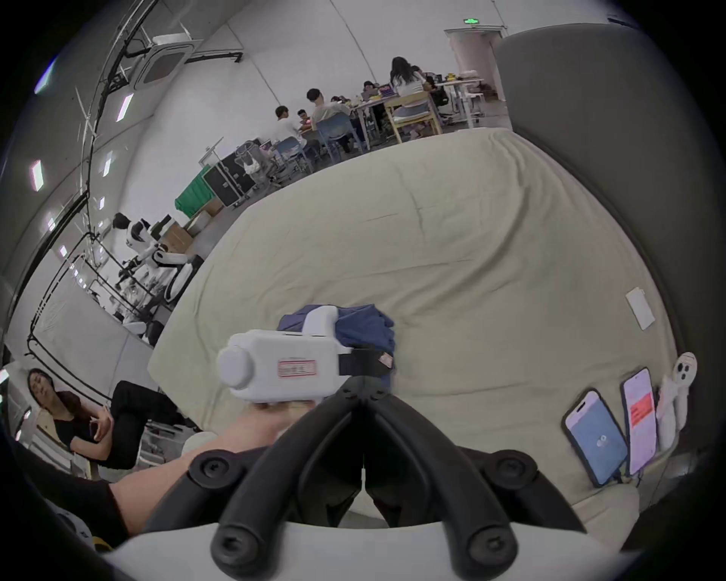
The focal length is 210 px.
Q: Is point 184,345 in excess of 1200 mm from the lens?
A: Nope
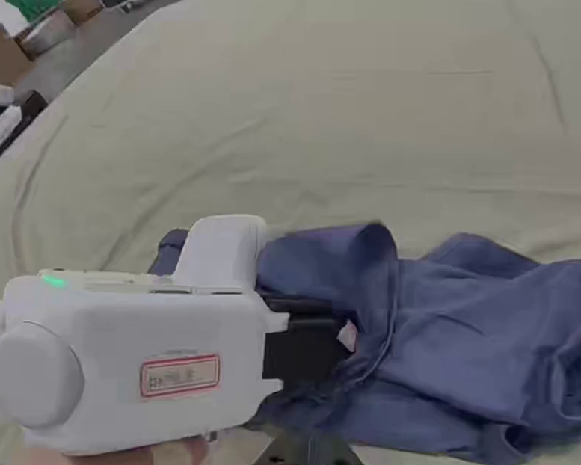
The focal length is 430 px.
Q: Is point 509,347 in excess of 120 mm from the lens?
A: Yep
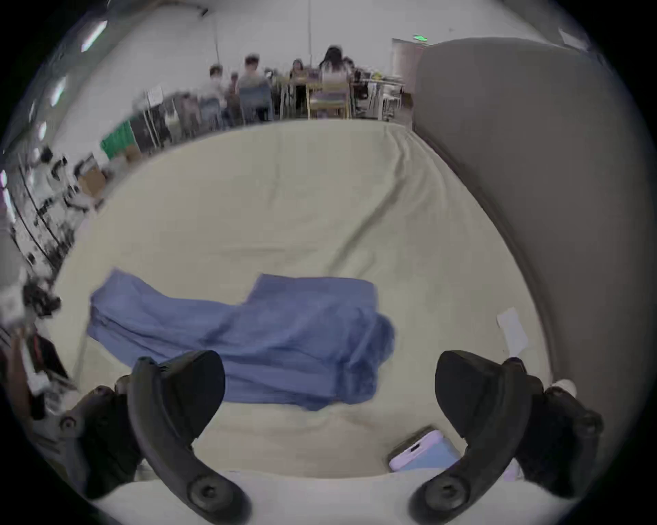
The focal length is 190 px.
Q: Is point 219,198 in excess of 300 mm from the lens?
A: Yep
